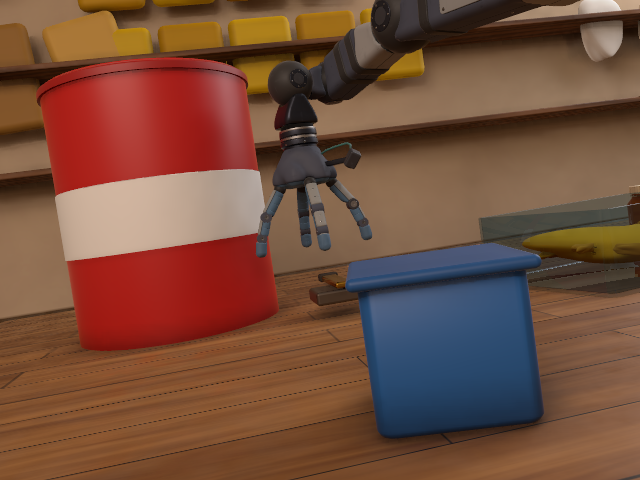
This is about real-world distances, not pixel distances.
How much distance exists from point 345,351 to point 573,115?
1819mm

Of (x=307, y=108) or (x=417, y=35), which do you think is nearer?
(x=417, y=35)

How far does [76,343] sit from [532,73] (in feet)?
5.940

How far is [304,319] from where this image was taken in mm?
944

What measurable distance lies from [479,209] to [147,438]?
1.776 m

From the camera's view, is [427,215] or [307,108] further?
[427,215]

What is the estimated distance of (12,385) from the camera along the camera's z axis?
77.0 centimetres

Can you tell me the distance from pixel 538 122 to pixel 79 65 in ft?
5.150

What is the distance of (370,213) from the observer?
2016 millimetres

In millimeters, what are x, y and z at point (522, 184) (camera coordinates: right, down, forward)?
(743, -204, 2117)

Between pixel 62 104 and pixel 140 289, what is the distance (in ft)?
1.040

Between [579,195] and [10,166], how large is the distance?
6.472ft

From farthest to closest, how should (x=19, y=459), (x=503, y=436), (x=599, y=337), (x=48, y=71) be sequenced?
1. (x=48, y=71)
2. (x=599, y=337)
3. (x=19, y=459)
4. (x=503, y=436)

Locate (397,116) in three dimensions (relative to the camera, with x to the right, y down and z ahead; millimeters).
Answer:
(272, -434, 2027)

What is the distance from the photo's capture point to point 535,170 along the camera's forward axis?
2125 millimetres

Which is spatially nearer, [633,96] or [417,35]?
[417,35]

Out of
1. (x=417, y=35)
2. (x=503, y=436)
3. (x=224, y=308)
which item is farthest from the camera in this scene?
(x=224, y=308)

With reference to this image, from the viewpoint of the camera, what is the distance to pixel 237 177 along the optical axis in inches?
38.12

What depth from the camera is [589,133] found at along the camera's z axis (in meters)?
2.161

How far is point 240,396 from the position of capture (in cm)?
57.2

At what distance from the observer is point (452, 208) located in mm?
2070

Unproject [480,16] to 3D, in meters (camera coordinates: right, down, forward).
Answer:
(0.183, -0.255, 0.659)

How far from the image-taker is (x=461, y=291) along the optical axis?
1.314ft
